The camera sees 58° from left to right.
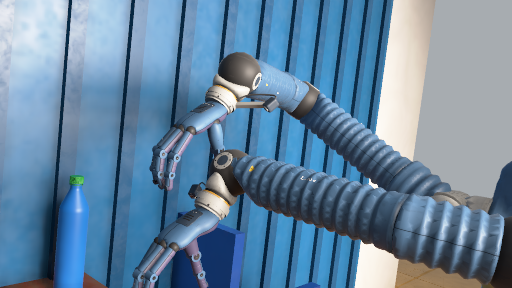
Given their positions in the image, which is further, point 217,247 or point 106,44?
point 217,247

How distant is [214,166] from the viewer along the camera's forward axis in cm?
82.3

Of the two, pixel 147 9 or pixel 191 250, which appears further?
pixel 147 9

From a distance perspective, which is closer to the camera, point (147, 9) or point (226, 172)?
point (226, 172)

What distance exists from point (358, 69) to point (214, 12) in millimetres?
955

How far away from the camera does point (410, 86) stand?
3.245 m

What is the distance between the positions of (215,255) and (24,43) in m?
0.802

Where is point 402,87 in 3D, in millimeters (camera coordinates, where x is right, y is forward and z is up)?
(1003, 3156, 387)

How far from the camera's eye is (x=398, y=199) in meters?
0.642

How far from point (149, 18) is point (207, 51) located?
0.247m

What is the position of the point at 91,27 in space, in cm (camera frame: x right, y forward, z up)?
(-44.7, 125.2, 31.6)

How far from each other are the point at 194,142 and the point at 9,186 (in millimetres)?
597

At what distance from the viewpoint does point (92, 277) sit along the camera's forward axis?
136.1cm

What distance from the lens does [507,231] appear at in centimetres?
58.1

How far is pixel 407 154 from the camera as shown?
3366mm

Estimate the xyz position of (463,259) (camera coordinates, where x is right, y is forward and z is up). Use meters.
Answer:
(0.266, 0.591, -0.148)

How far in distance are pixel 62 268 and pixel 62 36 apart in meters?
0.594

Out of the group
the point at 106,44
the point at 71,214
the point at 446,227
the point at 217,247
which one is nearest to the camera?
the point at 446,227

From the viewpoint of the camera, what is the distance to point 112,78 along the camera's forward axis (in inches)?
51.92

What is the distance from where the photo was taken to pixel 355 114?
228.9 cm

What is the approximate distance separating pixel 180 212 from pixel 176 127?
0.779 m

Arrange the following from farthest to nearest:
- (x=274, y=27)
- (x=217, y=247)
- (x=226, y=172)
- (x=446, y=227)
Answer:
(x=274, y=27) > (x=217, y=247) > (x=226, y=172) > (x=446, y=227)

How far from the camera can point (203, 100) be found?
1579mm
